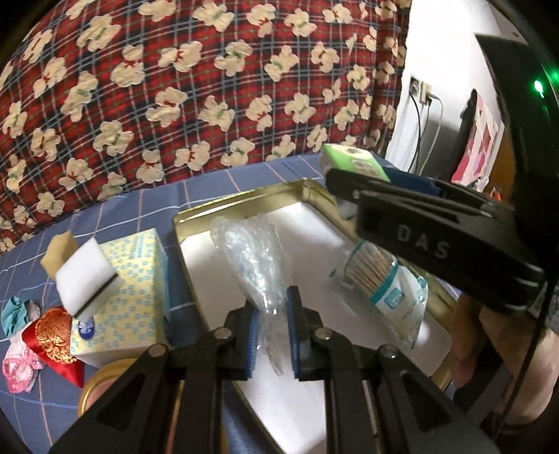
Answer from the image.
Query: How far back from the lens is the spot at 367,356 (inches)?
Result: Roughly 2.6 inches.
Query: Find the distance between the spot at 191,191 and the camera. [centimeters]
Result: The depth is 35.0 centimeters.
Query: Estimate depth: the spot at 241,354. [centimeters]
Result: About 6.9 centimeters.
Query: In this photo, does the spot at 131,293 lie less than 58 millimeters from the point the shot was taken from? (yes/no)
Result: no
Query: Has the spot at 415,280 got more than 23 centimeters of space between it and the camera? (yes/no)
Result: no
